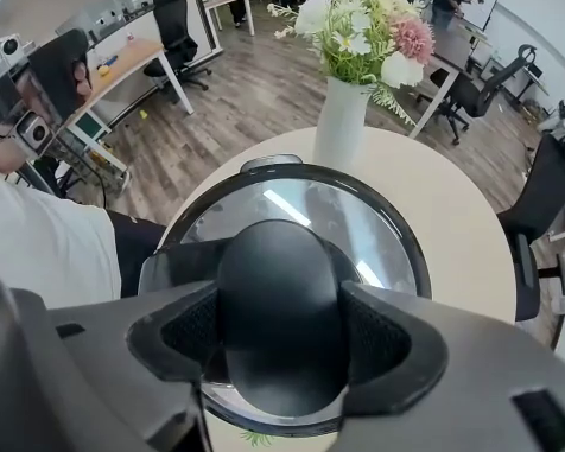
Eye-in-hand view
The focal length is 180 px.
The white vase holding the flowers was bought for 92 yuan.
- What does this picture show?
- A gripper is positioned over a round, shiny lid with a black rim and a black knob, on a pale round table in an office-like room.
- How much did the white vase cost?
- 92 yuan
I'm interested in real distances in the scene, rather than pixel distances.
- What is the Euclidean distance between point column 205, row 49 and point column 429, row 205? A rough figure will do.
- I get 316 centimeters.
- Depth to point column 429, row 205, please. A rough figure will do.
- Approximately 37 centimeters.
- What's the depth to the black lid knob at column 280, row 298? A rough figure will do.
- Roughly 10 centimeters from the viewpoint.
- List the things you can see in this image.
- A gripper, a round lid with a black knob, a round table, a white vase of flowers, desks, black office chairs and part of a person in a white top.
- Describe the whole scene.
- Seen from above, a dark gripper reaches over a shiny round lid with a black knob on a pale round table. A white vase of white and pink flowers stands on the table beyond the lid. Around it is a room with a wood-look floor, desks and black office chairs, with someone in a white top on the left.
